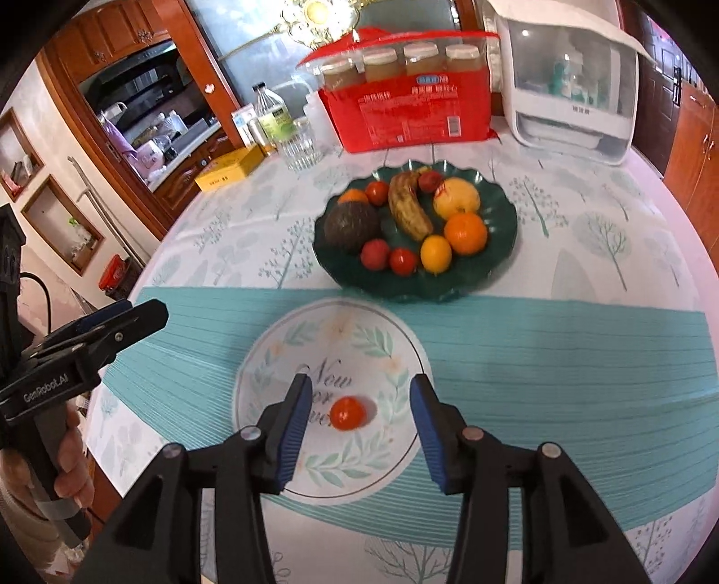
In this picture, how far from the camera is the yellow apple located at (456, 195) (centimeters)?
26.2 cm
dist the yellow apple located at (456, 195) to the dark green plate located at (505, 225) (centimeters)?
6.3 cm
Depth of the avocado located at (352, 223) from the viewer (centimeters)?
27.3 cm
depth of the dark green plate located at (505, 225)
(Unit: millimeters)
258 mm
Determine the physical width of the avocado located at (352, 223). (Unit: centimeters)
6.5 cm
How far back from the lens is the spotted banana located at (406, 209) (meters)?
0.284 m
